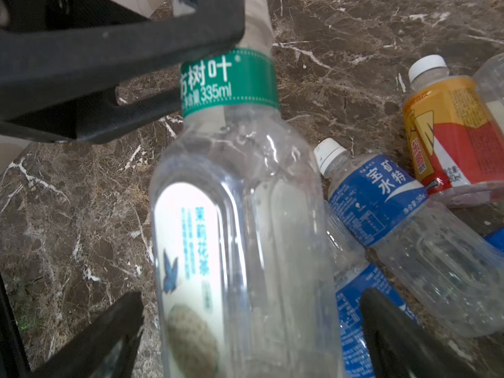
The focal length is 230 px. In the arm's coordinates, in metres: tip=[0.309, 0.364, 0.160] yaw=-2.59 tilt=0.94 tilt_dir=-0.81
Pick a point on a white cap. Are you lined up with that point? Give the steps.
White cap: at (431, 62)
Where the gripper would land if lowered straight down: (291, 293)
Gap right in the image: about 0.156 m
Gap up in the image: about 0.186 m
Image right, in the arm's axes = (cos(yaw), sin(yaw)) = (cos(-2.59), sin(-2.59)) = (-0.852, -0.524)
Image up, in the arm's axes = (-sin(yaw), cos(yaw)) = (0.524, -0.852)
Move = gap right * image right + gap up * image up = 0.156 * (-0.852, -0.524) + 0.186 * (0.524, -0.852) = (-0.035, -0.240) m
Target = tip + move = (0.309, 0.364) + (-0.035, -0.240) = (0.274, 0.124) m
Length of the move = sqrt((-0.035)^2 + (-0.240)^2) = 0.243 m
Lined up (within 0.02 m)? 0.243 >= 0.02, so no
